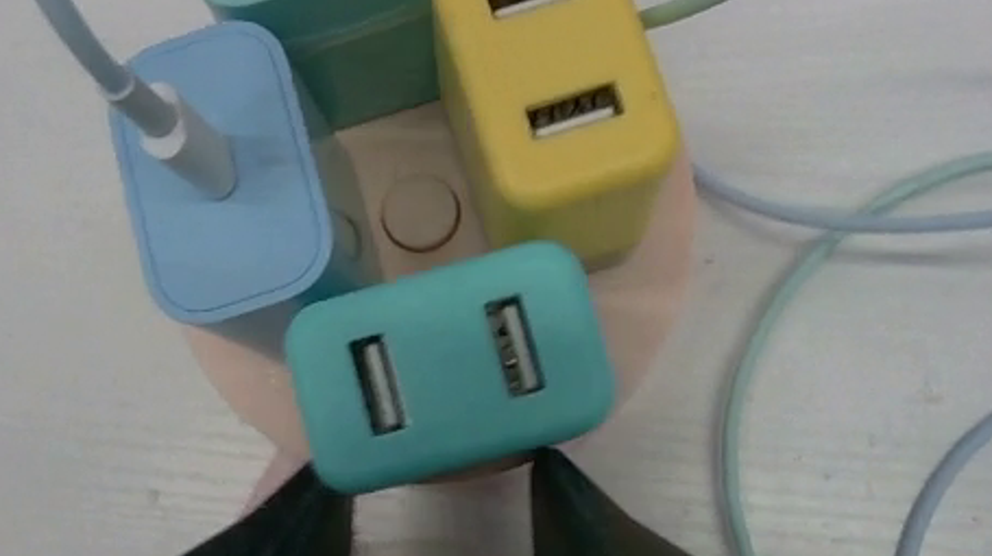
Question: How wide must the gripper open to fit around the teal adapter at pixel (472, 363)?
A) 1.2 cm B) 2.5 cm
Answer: B

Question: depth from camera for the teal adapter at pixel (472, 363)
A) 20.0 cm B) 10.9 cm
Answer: B

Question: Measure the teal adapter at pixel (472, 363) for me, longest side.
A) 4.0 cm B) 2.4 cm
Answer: A

